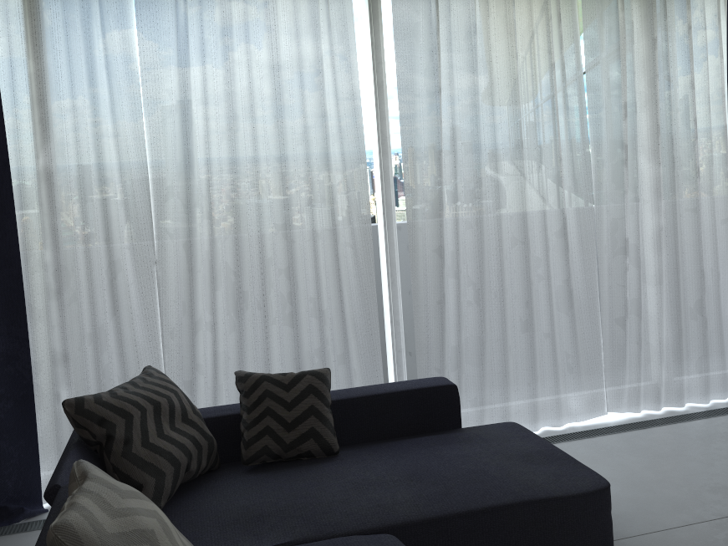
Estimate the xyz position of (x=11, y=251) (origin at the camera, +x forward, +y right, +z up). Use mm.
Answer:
(3431, -1633, 102)

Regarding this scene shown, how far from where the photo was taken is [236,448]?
317 cm

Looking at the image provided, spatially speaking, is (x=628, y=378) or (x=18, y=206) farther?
(x=628, y=378)

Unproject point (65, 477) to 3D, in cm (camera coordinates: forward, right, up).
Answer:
(228, -90, -61)

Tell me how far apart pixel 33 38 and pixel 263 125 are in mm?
1140

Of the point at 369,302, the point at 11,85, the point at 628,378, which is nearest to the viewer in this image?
the point at 11,85

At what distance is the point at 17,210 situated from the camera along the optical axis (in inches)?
137

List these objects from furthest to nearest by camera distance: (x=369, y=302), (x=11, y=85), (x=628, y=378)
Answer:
(x=628, y=378), (x=369, y=302), (x=11, y=85)

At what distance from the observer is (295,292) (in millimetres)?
3792

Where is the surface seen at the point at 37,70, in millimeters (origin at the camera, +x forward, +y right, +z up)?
(3406, -1527, 945)

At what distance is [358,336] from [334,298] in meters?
0.25

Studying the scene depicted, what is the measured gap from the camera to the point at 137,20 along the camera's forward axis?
353cm

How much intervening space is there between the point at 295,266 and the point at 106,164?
1.05m

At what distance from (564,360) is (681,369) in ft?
2.43

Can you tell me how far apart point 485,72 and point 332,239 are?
4.06 feet

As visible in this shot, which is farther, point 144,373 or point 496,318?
point 496,318

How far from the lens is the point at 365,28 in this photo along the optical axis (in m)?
3.92

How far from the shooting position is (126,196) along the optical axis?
357cm

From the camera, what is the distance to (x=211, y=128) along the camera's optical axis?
3.68 meters

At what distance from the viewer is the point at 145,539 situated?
1827 mm

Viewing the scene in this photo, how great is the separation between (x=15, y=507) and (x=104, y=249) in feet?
4.09

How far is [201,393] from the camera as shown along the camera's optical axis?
3.77 meters
